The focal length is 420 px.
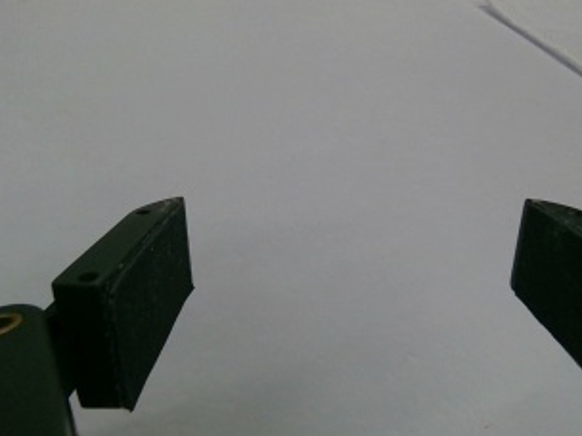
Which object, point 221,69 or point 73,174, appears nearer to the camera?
point 73,174

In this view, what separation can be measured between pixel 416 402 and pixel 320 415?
0.119ft

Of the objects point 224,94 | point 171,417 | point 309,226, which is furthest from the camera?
point 224,94

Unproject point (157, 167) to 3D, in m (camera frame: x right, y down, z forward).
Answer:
(-0.070, -0.027, 0.223)

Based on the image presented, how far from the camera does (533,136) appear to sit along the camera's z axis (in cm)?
27.4

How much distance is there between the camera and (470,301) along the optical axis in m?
0.18

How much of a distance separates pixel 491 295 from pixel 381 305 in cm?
5.3

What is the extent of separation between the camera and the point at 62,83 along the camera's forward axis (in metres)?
0.27

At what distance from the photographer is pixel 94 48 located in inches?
11.65

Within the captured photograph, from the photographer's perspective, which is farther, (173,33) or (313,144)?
(173,33)

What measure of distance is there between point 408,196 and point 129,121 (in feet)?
0.55

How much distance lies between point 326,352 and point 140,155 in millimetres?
144

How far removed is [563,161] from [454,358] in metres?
0.17

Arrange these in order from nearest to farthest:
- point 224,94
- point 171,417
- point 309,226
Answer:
point 171,417
point 309,226
point 224,94

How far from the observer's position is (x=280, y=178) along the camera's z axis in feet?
0.74

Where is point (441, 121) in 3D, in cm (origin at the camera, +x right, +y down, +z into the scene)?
(10.2, -6.5, 27.6)

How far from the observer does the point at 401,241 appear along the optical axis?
0.20 m

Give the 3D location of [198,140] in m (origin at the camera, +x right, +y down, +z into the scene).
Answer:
(-0.053, -0.044, 0.240)

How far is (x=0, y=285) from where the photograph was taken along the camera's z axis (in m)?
0.17

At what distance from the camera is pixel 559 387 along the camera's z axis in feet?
0.52

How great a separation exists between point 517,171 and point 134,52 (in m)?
0.27

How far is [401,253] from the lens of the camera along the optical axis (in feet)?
0.65
